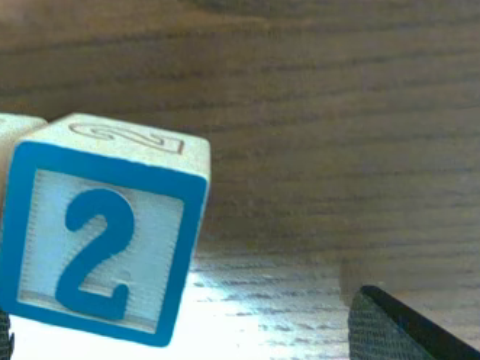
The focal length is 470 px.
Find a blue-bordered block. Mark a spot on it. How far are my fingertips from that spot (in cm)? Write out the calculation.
Where the fingertips would meet: pixel (171, 324), depth ≈ 9.5 cm
Blue-bordered block: pixel (108, 185), depth ≈ 6.9 cm
Forward = object depth - fingertip depth = 6.9 - 9.5 = -2.6 cm
Right of the fingertips ≈ -0.9 cm
Down from the fingertips ≈ -3.0 cm
Straight-line distance = √(forward² + right² + down²) = √((-2.6)² + (-0.9)² + (-3.0)²) = 4.1 cm
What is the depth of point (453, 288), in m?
0.10
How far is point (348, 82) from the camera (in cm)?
9.3
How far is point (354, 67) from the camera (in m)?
0.09
